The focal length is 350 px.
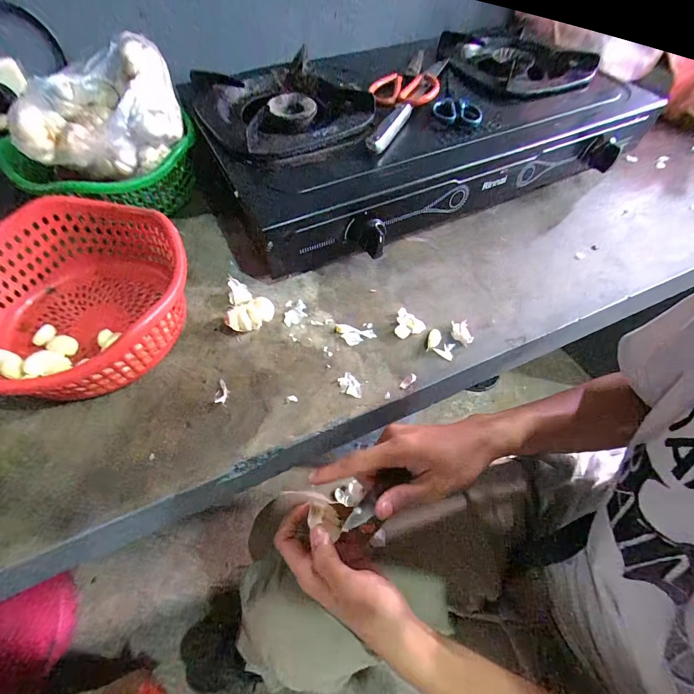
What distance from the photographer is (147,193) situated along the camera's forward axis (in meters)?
0.43

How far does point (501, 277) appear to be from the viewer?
0.45 m

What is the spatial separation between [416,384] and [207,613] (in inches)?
35.80

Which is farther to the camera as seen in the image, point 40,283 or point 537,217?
point 537,217

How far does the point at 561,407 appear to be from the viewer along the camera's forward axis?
378mm

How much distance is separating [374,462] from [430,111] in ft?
1.52

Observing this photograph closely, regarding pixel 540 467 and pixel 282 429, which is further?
pixel 540 467

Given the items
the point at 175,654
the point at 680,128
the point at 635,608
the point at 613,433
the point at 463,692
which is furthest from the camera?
the point at 175,654

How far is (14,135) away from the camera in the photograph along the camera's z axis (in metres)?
0.37

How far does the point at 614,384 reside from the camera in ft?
1.25

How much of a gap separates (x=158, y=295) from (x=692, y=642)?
0.56m

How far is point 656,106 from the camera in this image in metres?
0.52

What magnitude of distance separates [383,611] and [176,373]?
0.29 m

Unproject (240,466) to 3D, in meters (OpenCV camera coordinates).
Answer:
(-0.100, 0.111, 0.325)

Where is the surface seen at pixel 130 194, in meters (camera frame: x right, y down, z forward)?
(-0.266, -0.188, 0.428)

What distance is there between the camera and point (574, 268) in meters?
0.47

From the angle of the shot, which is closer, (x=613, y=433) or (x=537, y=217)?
(x=613, y=433)

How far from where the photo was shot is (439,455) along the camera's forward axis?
1.010 ft

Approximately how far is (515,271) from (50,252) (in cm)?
56.2

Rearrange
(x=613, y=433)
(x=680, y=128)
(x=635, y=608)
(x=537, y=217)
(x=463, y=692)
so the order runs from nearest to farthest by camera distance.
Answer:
(x=463, y=692) → (x=635, y=608) → (x=613, y=433) → (x=537, y=217) → (x=680, y=128)

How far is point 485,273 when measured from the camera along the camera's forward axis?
17.83 inches

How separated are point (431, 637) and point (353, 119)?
56.4 cm

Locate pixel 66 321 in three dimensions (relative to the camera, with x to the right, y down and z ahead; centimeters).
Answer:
(-31.2, -2.8, 38.7)
